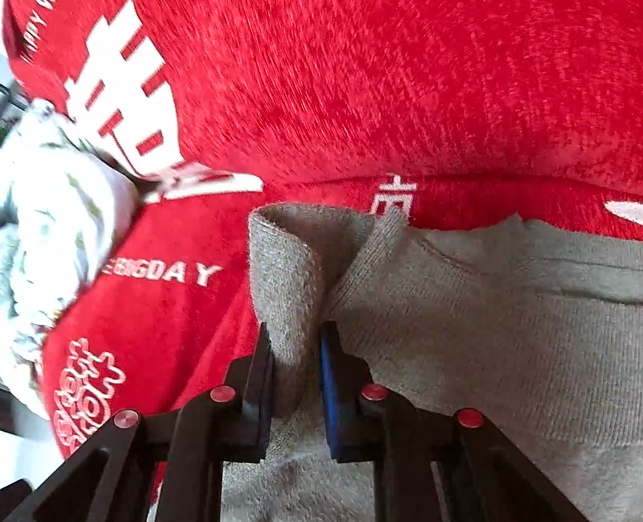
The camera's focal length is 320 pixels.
Q1. I'd like the distance from the camera to the spot at (496,95). Give it in cm.
A1. 10.9 centimetres

Q2. Find the distance between the spot at (401,369) and the camera. Give it in cm.
A2. 12.6 centimetres

Q3. the spot at (126,87) further from lens than the spot at (507,424)
Write 1 for yes and 0 for no.
A3. 1

